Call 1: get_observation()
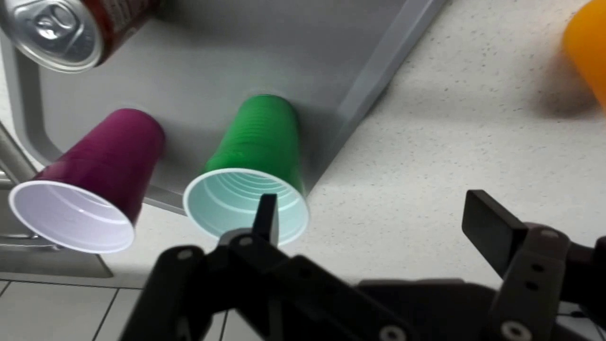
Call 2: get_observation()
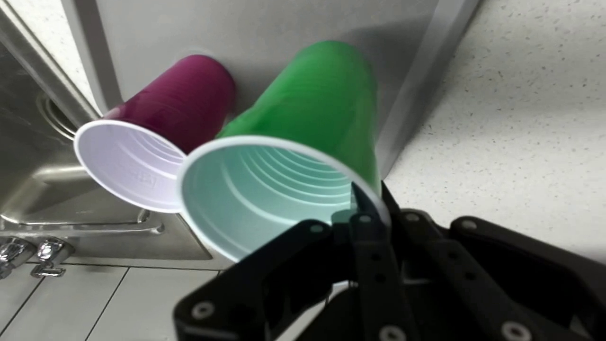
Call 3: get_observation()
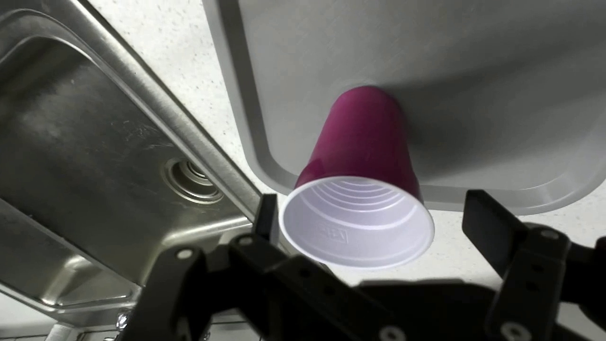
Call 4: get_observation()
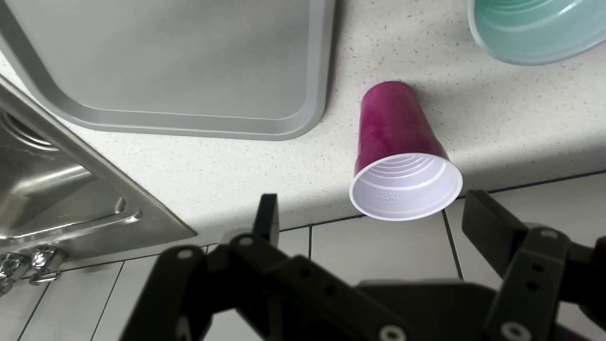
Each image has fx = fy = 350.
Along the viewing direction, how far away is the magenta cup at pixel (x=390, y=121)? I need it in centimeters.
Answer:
29.1 centimetres
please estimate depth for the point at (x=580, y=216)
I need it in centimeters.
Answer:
41.8 centimetres
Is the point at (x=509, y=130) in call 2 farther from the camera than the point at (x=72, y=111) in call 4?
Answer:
no
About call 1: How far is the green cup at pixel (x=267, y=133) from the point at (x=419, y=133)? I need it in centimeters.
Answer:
16.3 centimetres
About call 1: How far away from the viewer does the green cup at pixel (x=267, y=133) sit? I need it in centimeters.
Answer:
26.9 centimetres
